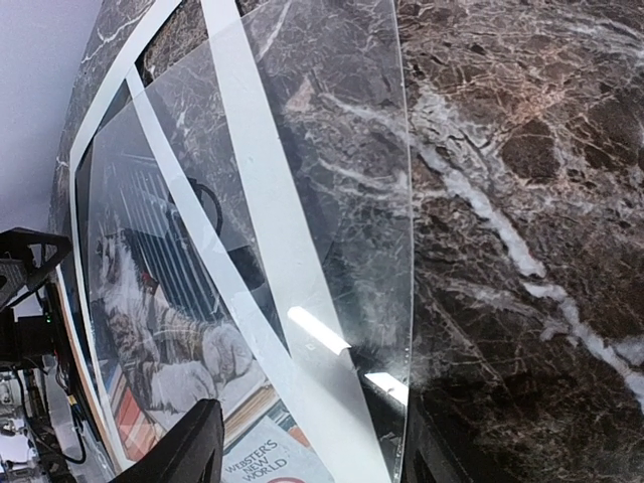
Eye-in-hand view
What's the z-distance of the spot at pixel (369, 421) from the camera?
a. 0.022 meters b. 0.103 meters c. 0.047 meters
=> b
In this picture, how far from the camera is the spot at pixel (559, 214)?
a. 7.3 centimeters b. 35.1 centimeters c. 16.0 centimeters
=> a
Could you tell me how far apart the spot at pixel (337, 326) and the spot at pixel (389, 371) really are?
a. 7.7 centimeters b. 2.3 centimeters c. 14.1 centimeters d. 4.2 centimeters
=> b
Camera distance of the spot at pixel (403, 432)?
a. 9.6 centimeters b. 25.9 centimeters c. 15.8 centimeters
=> a
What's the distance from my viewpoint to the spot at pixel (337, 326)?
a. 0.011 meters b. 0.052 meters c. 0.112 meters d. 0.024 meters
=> c
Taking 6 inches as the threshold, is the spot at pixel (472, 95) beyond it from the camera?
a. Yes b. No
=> b
